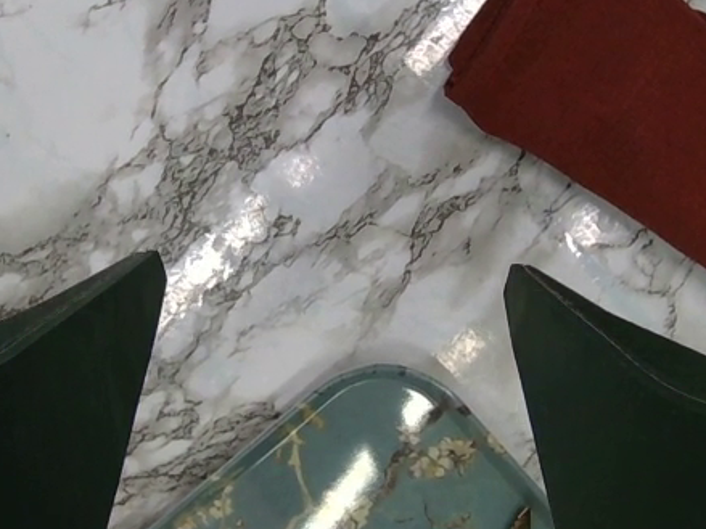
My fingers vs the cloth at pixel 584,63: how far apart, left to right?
Maybe 10.3 cm to the right.
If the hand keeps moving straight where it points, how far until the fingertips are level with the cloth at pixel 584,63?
13.2 cm along the approach axis.
